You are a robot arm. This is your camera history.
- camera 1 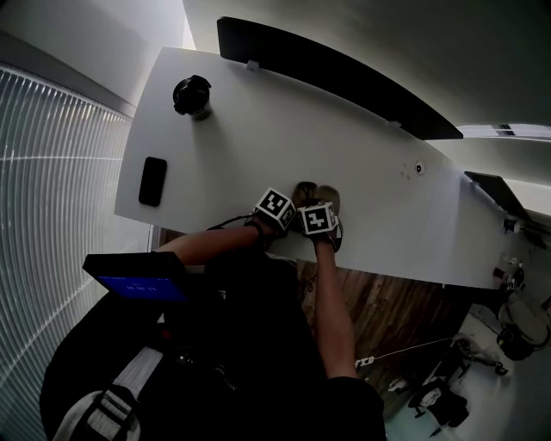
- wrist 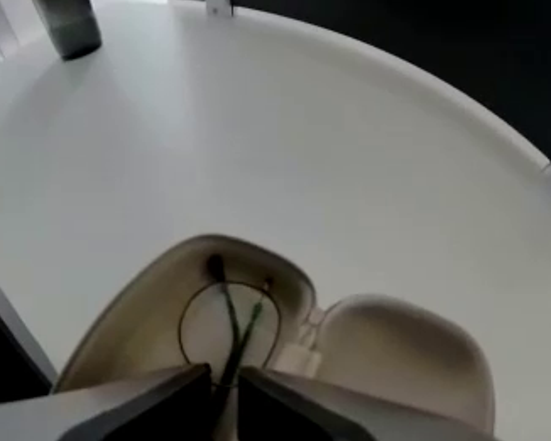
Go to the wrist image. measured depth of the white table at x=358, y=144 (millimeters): 216
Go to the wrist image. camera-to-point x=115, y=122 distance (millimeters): 197
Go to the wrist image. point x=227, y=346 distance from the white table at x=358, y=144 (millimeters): 188
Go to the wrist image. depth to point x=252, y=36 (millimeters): 303
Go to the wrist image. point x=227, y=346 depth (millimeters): 128
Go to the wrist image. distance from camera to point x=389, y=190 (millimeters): 196
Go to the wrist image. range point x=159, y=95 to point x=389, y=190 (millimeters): 223
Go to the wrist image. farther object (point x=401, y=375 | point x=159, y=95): point x=159, y=95
